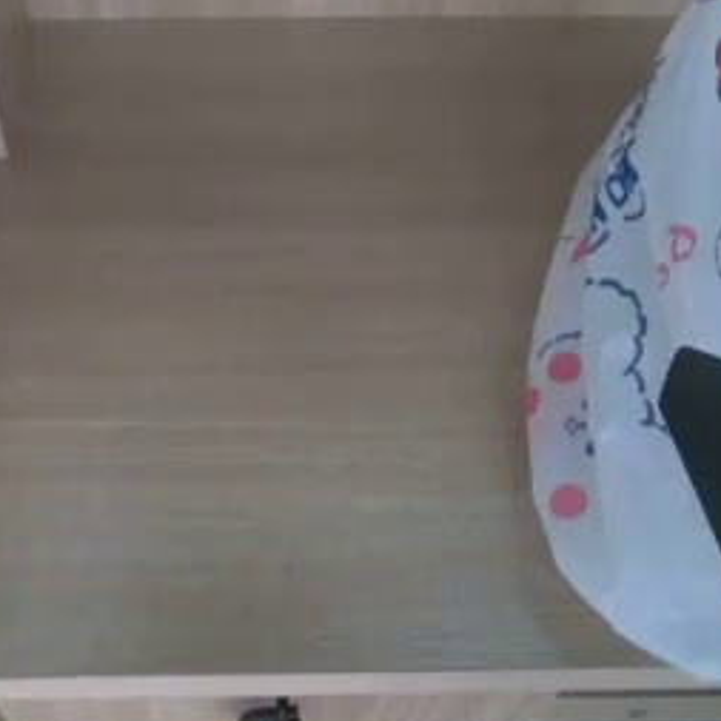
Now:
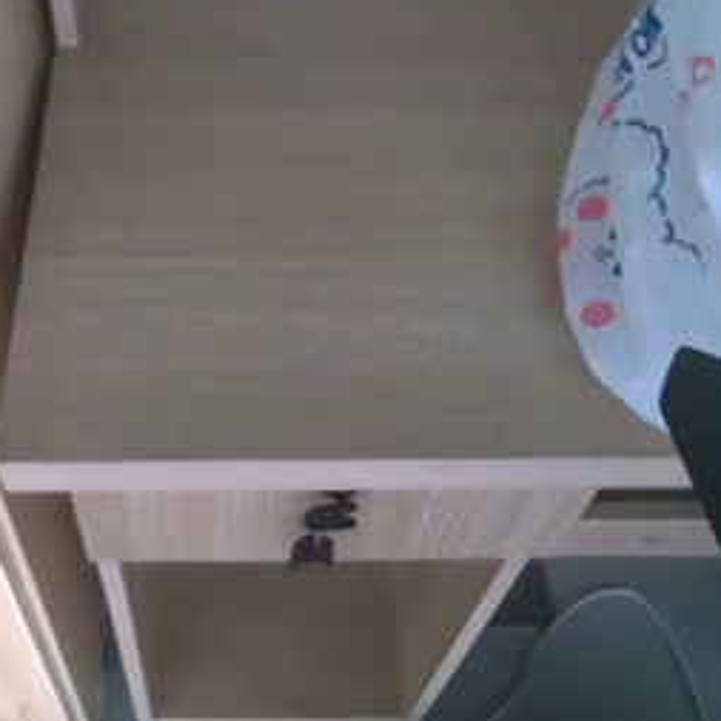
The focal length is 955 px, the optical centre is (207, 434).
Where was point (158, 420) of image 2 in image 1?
[69, 624]
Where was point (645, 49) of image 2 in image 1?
[621, 199]
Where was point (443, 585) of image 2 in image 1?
hidden
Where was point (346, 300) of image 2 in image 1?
[288, 469]
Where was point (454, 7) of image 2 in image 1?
[421, 103]
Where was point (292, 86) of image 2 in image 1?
[239, 203]
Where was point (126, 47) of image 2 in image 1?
[60, 156]
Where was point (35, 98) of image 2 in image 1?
out of view
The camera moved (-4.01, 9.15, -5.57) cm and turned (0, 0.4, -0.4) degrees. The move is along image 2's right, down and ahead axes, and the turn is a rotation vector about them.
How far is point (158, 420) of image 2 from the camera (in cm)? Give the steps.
In image 1: (69, 624)
Lens distortion: small
With the camera's turn undone = (69, 624) rotated by (0, -0.4, 0.4) degrees = (61, 623)
Shift in y = 623 − 420 = 203 px
Pixels from centre = 623 − 434 = 189 px
Depth = (focal length × move down − pixels from centre × move ahead) ÷ shift = (955 × 9.15 − 189 × (-5.57)) ÷ 203 = (8738.25 − (-1052.73)) ÷ 203 = 9790.98 ÷ 203 = 48.2 cm
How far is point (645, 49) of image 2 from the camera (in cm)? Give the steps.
In image 1: (621, 199)
Lens distortion: small
With the camera's turn undone = (621, 199) rotated by (0, -0.4, 0.4) degrees = (615, 203)
Shift in y = 203 − 49 = 154 px
Pixels from centre = 203 − 434 = -231 px
Depth = (focal length × move down − pixels from centre × move ahead) ÷ shift = (955 × 9.15 − (-231) × (-5.57)) ÷ 154 = (8738.25 − 1286.67) ÷ 154 = 7451.58 ÷ 154 = 48.4 cm
